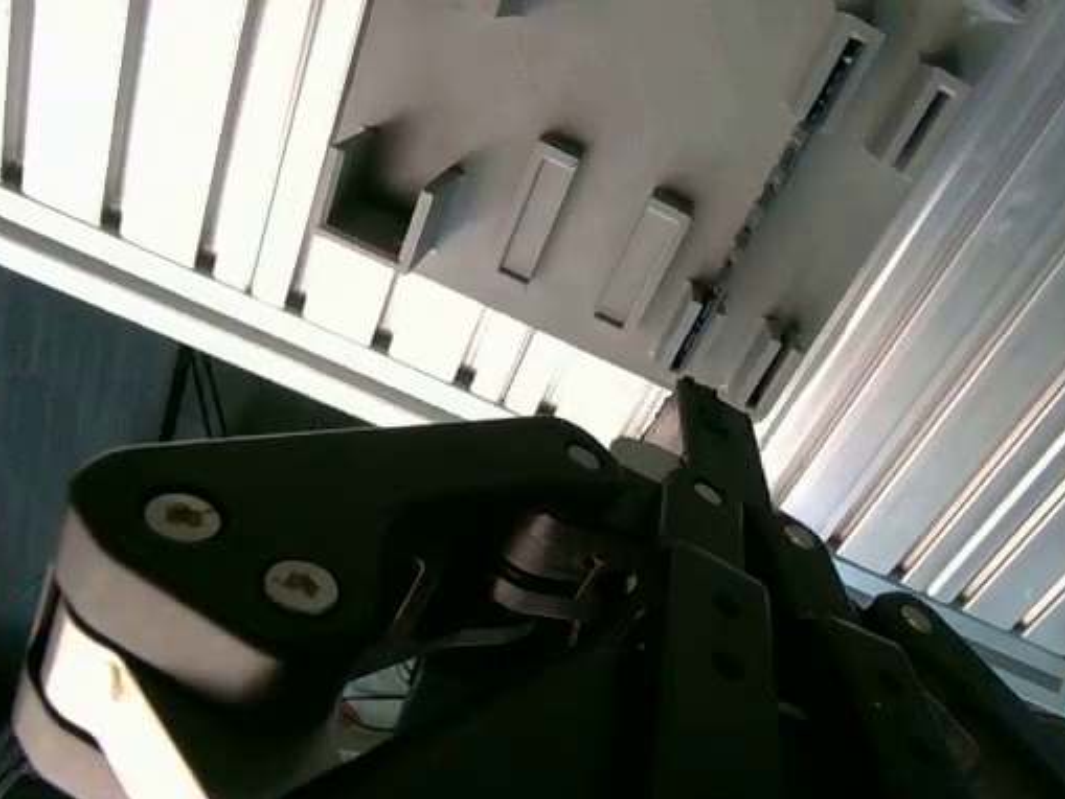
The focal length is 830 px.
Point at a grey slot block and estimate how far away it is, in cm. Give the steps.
Position in the image: (666, 220)
Edge pixels: (612, 325), (676, 198)
Span in the image = sqrt((676 - 612)^2 + (325 - 198)^2) = 142 px
Physical span ≈ 5.7 cm
Depth = focal length * physical span / span in the image = 830 * 5.7 / 142 = 33.3 cm
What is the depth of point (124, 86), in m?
0.32
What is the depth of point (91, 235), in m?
0.35
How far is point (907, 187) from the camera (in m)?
0.32
